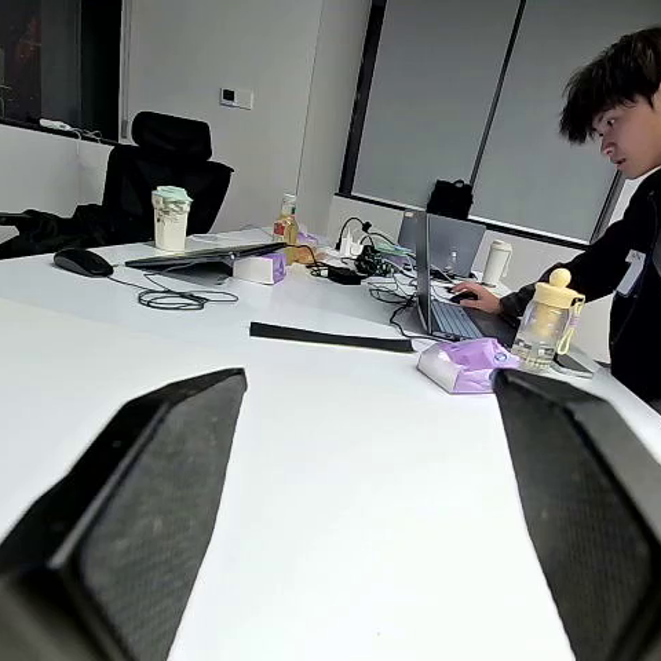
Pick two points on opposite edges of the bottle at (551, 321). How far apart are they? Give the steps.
Real span ≈ 9.1 cm
Opposite edges: (524, 312), (574, 330)
Span in pixels = √((574 - 524)² + (330 - 312)²) = 53 px
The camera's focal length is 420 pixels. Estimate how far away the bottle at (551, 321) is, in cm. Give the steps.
Distance from the camera = focal length · real span / span in pixels = 420 · 9.1 / 53 = 72.1 cm
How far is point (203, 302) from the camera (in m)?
0.72
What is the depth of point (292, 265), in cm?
117.4
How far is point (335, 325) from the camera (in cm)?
76.5
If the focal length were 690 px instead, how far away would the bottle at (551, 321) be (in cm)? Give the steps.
Distance from the camera = focal length · real span / span in pixels = 690 · 9.1 / 53 = 118.5 cm
